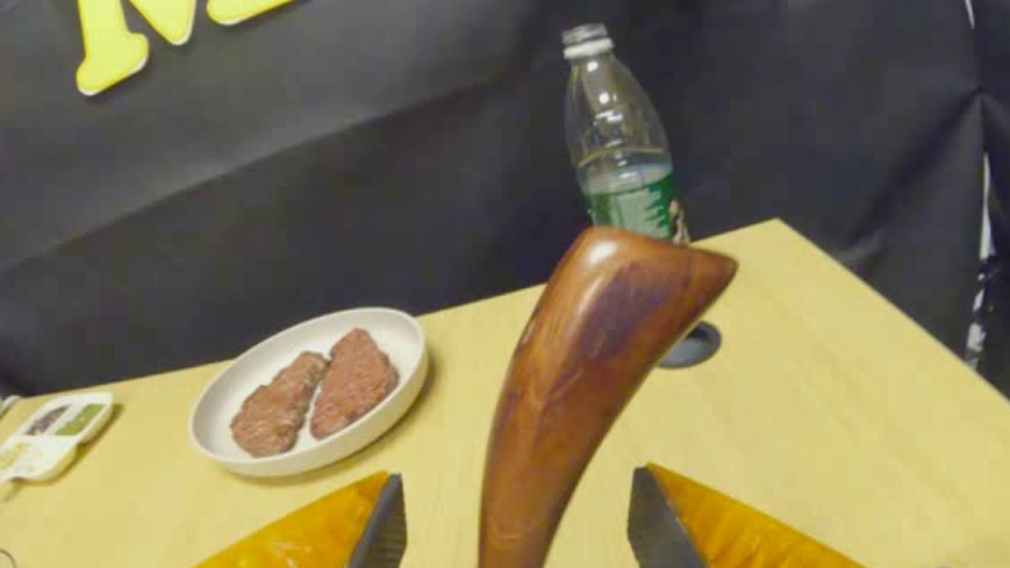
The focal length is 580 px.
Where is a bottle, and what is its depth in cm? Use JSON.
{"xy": [616, 142], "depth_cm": 36.3}
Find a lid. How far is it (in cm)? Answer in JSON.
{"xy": [584, 40], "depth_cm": 33.5}
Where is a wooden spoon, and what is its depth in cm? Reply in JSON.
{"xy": [633, 291], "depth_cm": 9.2}
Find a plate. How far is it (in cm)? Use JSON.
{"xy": [394, 330], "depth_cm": 47.2}
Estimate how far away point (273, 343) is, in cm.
48.8
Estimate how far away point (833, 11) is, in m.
0.526
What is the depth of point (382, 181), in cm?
60.5
